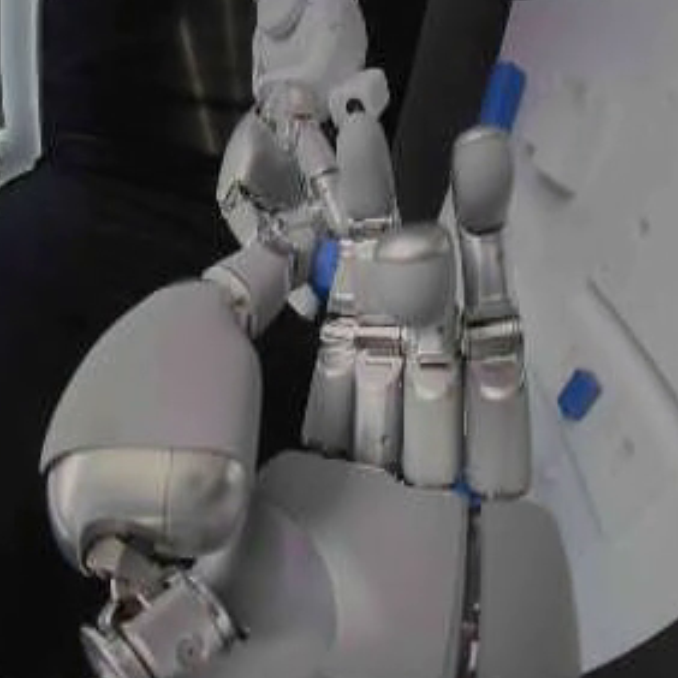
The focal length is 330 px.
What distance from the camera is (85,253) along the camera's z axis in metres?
0.92

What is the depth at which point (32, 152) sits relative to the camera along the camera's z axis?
3.624 feet

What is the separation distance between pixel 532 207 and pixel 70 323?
105.4cm

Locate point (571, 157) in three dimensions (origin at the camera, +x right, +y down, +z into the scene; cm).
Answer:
(18.1, -10.0, 20.0)

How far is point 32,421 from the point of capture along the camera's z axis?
537mm

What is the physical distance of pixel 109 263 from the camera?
935 millimetres

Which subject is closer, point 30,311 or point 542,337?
point 542,337

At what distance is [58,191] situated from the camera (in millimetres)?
1096

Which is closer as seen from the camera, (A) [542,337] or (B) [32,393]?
(A) [542,337]

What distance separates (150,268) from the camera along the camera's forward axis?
993 mm

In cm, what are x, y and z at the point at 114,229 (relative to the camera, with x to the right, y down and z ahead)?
(-87.9, -31.9, 105.6)

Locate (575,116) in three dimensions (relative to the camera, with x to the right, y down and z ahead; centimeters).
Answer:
(19.0, -12.6, 19.4)

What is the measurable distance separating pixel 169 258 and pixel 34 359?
550mm

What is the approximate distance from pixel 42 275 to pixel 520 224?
1.26m

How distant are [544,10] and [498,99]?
0.303 ft

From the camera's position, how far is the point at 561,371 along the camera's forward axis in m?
0.21

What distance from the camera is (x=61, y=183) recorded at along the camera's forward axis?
113.7cm

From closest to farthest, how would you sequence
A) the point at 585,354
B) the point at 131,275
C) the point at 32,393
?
the point at 585,354, the point at 32,393, the point at 131,275

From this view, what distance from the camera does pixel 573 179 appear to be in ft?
0.65

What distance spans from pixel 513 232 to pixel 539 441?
0.15 m

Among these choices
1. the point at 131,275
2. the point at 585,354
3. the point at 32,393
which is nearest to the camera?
the point at 585,354

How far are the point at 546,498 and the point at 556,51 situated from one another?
28.9cm
